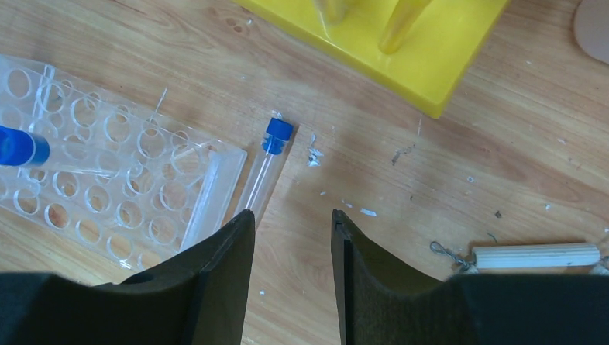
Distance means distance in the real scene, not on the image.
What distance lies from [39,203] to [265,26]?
0.592 ft

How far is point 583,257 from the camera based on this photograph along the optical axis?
0.157 meters

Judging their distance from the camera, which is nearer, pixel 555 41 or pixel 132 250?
pixel 555 41

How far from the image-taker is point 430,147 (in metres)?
0.169

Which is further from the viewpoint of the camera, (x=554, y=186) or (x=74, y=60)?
(x=74, y=60)

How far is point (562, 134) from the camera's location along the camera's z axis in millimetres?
159

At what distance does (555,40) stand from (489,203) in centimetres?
8.2

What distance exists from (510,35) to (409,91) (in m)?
0.055

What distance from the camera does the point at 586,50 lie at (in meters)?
0.148

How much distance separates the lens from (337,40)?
156mm

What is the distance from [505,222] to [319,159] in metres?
0.101

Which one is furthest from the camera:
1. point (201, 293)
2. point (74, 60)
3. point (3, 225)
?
point (3, 225)

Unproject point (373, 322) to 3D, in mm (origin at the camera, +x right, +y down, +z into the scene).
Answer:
(12, 25, 55)

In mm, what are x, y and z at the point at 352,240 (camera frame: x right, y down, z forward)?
(15, 21, 102)

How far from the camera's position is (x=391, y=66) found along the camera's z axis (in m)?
0.154

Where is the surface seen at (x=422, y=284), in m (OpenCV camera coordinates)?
(0.025, 0.023, 0.070)

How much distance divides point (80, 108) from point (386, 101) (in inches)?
6.94

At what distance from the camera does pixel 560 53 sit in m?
0.154

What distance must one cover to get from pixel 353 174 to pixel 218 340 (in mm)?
114

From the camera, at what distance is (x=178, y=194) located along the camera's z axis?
0.634ft

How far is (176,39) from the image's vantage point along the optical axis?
18.2 cm

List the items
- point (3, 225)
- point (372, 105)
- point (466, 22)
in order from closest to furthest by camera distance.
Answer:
point (466, 22) → point (372, 105) → point (3, 225)

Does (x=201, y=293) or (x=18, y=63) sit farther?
(x=18, y=63)
